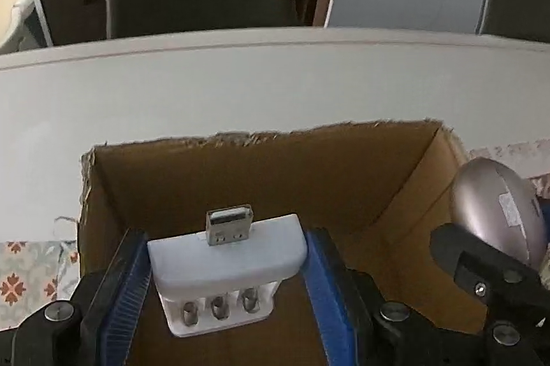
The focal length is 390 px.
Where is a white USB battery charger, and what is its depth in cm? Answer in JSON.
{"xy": [218, 279], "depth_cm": 10.7}
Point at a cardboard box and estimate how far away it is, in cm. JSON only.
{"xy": [374, 184], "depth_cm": 27.9}
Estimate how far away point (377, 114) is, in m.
0.45
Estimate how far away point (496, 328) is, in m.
0.06
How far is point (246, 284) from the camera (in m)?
0.11
